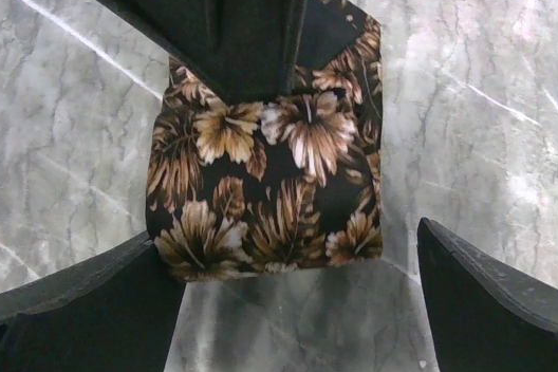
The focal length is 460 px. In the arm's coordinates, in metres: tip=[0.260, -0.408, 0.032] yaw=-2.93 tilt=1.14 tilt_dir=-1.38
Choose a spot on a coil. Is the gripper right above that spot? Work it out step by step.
Coil: pixel (267, 182)
Going straight down, the gripper lands at: (304, 227)
Offset right in the image ≈ -0.010 m
Offset up in the image ≈ 0.006 m
Image right, in the arm's axes = (cos(yaw), sin(yaw)) = (cos(-2.93), sin(-2.93)) = (-0.978, -0.210)
Image up, in the arm's axes = (-sin(yaw), cos(yaw)) = (0.210, -0.978)
Move = offset right * image right + offset up * image up = -0.010 * (-0.978, -0.210) + 0.006 * (0.210, -0.978) = (0.011, -0.004) m
New position = tip + move = (0.260, -0.408) + (0.011, -0.004) = (0.271, -0.412) m
Distance to move = sqrt(0.011^2 + (-0.004)^2) = 0.012 m
Lined up (within 0.02 m)? 0.012 < 0.02, so yes
